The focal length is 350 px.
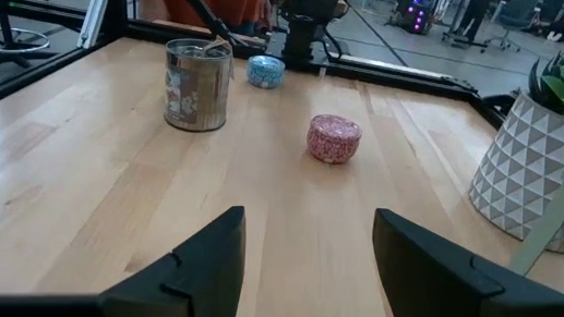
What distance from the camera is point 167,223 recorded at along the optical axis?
0.292 m

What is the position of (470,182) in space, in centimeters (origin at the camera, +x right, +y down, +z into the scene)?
(23.6, 3.0, 44.3)

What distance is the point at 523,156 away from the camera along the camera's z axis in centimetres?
33.9

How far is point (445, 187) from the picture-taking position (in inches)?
16.66

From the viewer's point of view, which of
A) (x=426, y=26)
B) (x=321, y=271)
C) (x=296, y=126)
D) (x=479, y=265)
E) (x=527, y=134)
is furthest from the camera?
(x=426, y=26)

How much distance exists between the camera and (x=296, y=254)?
0.289 m

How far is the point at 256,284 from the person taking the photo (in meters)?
0.257

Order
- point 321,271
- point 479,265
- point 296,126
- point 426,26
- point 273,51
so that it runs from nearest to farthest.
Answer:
point 479,265
point 321,271
point 296,126
point 273,51
point 426,26

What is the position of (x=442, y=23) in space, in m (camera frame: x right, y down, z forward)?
(2.040, -1.719, 4.527)

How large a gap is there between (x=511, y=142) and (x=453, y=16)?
15.976 ft

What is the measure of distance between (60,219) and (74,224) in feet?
0.043

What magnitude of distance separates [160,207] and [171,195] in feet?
0.063

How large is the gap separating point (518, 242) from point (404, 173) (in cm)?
13.6

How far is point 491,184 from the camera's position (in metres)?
0.374

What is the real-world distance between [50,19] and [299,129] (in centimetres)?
57.4

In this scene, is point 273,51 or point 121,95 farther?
point 273,51

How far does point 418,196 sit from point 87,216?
0.329 meters

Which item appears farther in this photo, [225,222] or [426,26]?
[426,26]

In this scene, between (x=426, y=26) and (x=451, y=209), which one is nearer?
(x=451, y=209)

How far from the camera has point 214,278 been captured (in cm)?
7.2

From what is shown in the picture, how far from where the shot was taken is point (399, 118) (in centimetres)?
58.9

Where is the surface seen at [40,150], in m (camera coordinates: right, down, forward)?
(-0.237, -0.007, 0.344)

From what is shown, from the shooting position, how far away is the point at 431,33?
4633 millimetres
